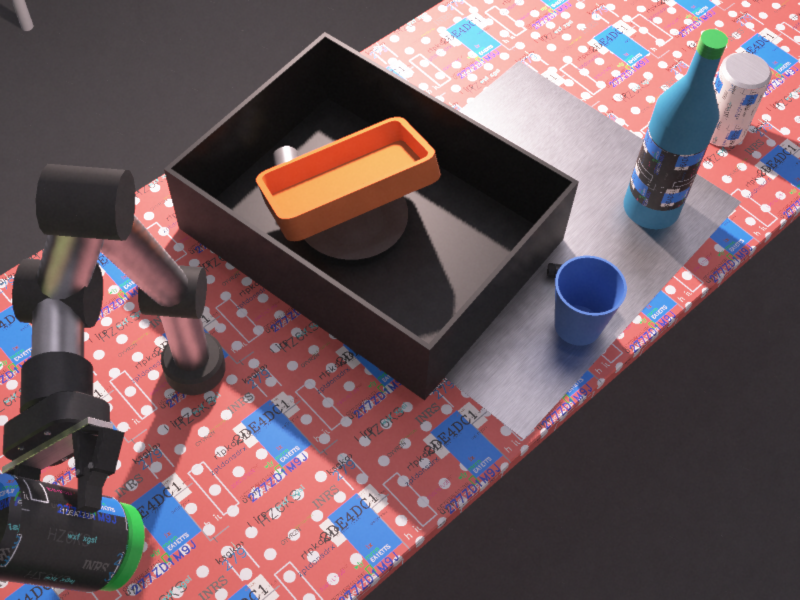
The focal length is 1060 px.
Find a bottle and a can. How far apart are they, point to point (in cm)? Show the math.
Bottle: at (676, 139), depth ≈ 125.0 cm
Can: at (739, 96), depth ≈ 138.8 cm
Offset across the image ≈ 14.1 cm
Depth offset = 138.8 - 125.0 = 13.8 cm
Distance = √(offset across the image² + depth offset²) = √(14.1² + 13.8²) = 19.7 cm
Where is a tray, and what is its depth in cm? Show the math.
Position in the image: (346, 174)
Opposite edges: (270, 210), (427, 143)
Span in the image = √((427 - 270)² + (210 - 143)²) = 171 px
Physical span ≈ 20.7 cm
Distance = focal length · physical span / span in the image = 1060 · 20.7 / 171 = 128.3 cm
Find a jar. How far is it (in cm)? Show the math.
Position in the image: (65, 538)
Opposite edges: (61, 588), (74, 489)
Span in the image = √((74 - 61)² + (588 - 489)²) = 100 px
Physical span ≈ 7.2 cm
Distance = focal length · physical span / span in the image = 1060 · 7.2 / 100 = 76.3 cm
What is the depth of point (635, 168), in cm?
135.3
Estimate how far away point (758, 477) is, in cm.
193.1
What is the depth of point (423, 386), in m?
1.226
